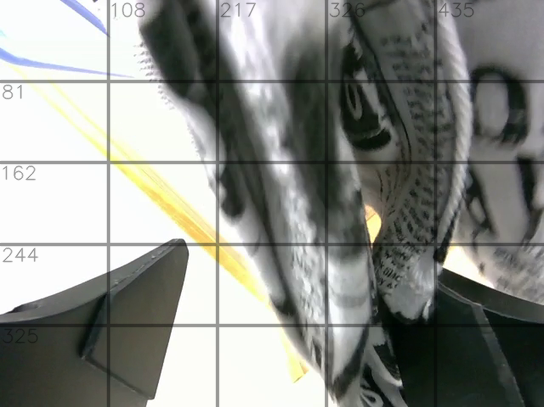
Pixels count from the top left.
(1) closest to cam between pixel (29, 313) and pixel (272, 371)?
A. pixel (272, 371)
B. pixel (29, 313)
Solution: B. pixel (29, 313)
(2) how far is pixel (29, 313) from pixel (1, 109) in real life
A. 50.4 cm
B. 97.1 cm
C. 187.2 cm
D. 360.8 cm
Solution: A. 50.4 cm
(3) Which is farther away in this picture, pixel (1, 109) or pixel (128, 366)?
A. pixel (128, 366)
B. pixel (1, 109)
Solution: B. pixel (1, 109)
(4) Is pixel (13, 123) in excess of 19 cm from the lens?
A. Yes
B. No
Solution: A. Yes
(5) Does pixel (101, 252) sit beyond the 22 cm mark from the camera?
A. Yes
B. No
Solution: A. Yes
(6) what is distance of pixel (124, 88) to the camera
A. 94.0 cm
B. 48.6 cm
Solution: B. 48.6 cm
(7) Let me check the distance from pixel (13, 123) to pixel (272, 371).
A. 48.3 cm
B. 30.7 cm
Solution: A. 48.3 cm
